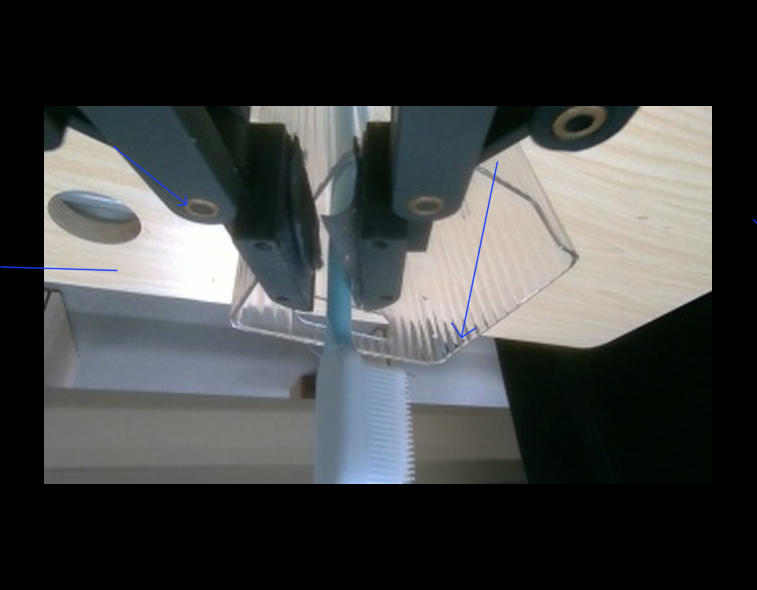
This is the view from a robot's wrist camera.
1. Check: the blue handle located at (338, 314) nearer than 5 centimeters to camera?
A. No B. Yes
A
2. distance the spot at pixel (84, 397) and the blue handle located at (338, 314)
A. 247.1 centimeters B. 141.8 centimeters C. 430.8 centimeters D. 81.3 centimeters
B
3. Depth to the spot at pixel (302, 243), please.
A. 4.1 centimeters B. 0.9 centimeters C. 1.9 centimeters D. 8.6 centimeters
D
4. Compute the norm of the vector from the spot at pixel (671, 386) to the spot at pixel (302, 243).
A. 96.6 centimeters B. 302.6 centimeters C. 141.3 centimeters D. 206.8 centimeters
C
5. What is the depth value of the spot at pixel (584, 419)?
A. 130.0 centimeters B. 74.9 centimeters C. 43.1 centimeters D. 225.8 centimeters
A
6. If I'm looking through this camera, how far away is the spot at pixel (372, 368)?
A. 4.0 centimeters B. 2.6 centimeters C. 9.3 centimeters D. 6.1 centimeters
C
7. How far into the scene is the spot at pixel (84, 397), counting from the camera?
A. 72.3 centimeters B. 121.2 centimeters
B
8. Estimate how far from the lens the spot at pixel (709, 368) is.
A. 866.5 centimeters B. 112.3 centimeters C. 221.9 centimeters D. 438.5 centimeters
B
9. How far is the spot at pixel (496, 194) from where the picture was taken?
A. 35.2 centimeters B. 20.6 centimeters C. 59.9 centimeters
B
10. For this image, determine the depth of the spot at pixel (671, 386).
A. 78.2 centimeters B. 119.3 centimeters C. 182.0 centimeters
B
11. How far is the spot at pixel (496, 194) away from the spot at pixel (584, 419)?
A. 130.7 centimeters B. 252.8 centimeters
A
